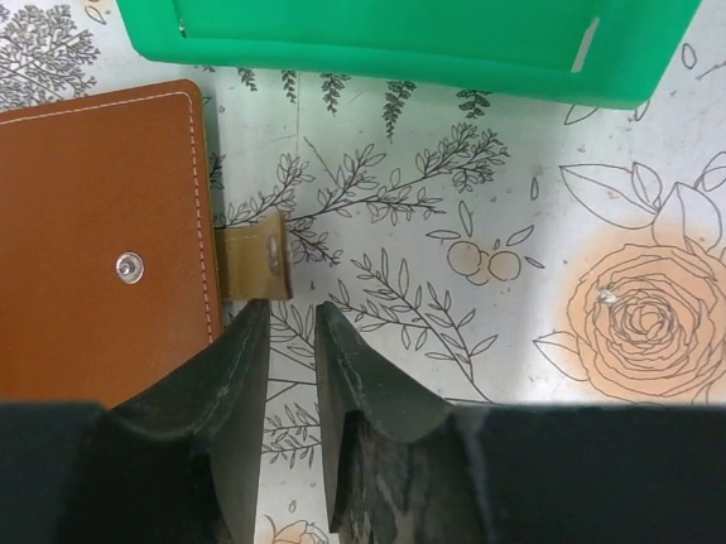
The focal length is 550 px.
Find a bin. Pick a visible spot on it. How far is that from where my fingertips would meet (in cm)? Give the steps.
Where the fingertips would meet: at (291, 314), depth: about 14.9 cm
Bin: at (386, 8), depth: about 11.4 cm
Forward = object depth - fingertip depth = 11.4 - 14.9 = -3.5 cm
Right of the fingertips: about 2.0 cm
Down from the fingertips: about -6.9 cm
Total distance = sqrt(forward^2 + right^2 + down^2) = sqrt((-3.5)^2 + 2.0^2 + (-6.9)^2) = 8.0 cm
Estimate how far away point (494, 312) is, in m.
0.146
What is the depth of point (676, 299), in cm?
13.6
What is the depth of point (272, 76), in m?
0.162
